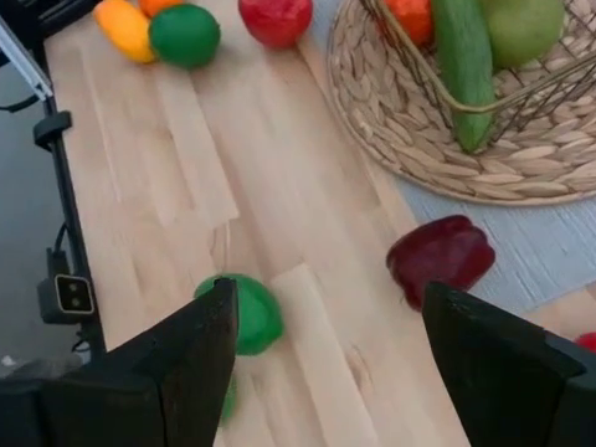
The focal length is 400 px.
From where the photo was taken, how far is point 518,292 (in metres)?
0.345

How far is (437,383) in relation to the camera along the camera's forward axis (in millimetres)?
343

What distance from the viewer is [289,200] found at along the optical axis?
428mm

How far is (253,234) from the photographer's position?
0.429m

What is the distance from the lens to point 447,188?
1.240 ft

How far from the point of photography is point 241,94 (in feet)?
1.584

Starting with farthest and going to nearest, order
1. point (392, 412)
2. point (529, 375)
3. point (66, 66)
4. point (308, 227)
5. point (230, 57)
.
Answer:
point (66, 66) > point (230, 57) > point (308, 227) > point (392, 412) > point (529, 375)

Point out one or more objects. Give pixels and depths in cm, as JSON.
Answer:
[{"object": "cucumber", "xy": [463, 56], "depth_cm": 35.0}, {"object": "green pear", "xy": [519, 26], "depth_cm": 33.8}]

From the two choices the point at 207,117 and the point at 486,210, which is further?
the point at 207,117

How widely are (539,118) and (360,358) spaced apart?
0.911 feet

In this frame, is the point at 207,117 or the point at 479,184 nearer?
the point at 479,184

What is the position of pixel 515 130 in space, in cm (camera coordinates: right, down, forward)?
(20.4, -8.7, 37.5)

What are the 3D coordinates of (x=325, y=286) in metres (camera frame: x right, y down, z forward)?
(0.027, 0.061, 0.393)

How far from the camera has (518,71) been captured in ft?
1.268

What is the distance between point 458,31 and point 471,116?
7.7 centimetres

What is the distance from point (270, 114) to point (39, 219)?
1.083 ft

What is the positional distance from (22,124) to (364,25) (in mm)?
491

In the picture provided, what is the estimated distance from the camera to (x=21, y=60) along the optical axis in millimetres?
554
